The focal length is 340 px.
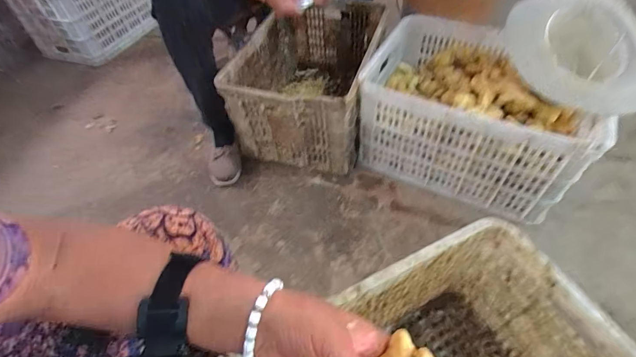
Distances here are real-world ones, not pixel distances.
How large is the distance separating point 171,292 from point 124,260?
5.1 cm

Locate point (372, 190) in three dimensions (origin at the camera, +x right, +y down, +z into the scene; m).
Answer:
(0.153, 0.034, 0.928)

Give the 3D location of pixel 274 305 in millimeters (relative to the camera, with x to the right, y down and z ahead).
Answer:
(-32, 95, 254)

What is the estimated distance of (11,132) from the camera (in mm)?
1191

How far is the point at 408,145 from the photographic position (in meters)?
0.834

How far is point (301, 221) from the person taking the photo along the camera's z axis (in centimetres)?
86.5

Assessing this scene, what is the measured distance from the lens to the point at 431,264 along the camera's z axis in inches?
20.52

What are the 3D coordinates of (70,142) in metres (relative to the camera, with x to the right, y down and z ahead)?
(-0.799, -0.117, 1.111)

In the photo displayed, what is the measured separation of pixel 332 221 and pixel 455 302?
1.110 ft

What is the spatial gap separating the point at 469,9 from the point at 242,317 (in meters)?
1.134

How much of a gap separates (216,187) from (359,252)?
0.439 meters

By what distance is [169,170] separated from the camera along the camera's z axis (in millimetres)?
1023

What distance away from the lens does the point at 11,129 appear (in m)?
1.196

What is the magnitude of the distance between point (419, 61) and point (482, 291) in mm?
710

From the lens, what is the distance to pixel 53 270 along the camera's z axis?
0.902 feet

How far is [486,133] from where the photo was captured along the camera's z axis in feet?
2.293

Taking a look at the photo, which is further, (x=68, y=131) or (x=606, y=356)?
(x=68, y=131)

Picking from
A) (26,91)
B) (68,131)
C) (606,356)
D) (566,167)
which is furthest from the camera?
(26,91)

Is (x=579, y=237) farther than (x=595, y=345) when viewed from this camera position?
Yes

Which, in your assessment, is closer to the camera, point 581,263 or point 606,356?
point 606,356

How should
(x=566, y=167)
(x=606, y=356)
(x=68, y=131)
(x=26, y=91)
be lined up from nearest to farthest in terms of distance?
(x=606, y=356) < (x=566, y=167) < (x=68, y=131) < (x=26, y=91)

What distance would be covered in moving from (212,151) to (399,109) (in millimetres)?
553

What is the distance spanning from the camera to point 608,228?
2.621 feet
